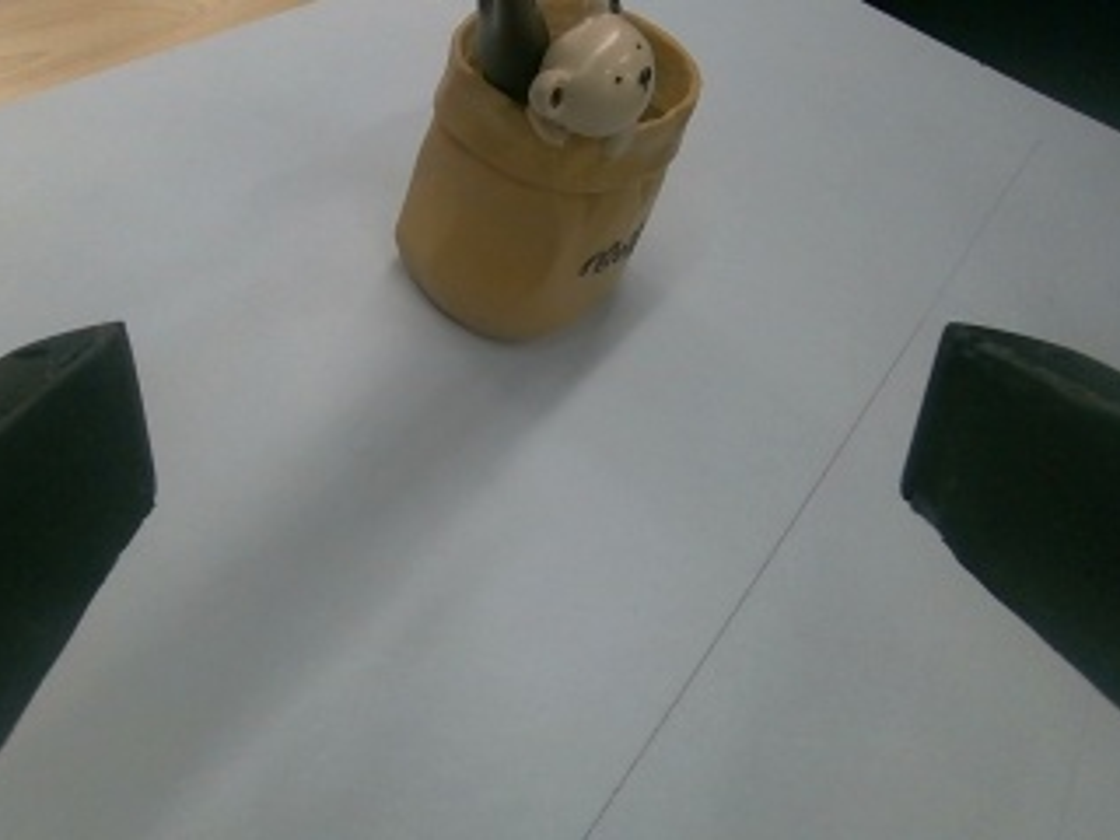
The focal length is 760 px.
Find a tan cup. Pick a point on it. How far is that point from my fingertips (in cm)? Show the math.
Where the fingertips would meet: pixel (513, 387), depth ~ 10.8 cm
Tan cup: pixel (544, 194), depth ~ 20.5 cm
Ahead = object depth - fingertip depth = 20.5 - 10.8 = 9.7 cm
Right of the fingertips ~ 1.3 cm
Down from the fingertips ~ -5.6 cm
Straight-line distance = sqrt(ahead**2 + right**2 + down**2) = sqrt(9.7**2 + 1.3**2 + (-5.6)**2) = 11.3 cm
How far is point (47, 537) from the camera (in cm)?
6.8
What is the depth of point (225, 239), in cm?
25.5
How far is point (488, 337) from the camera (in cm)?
24.7
